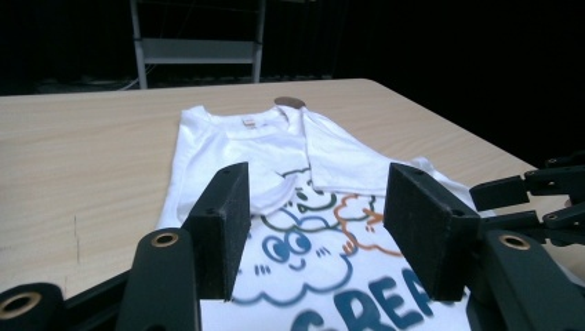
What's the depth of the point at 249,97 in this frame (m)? ~0.47 m.
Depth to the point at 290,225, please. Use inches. ~10 in.
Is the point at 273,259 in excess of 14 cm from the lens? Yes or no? Yes.
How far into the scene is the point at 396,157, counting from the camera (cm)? ~38 cm.
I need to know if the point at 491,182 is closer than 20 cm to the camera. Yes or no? No.
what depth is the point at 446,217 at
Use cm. ~7 cm.
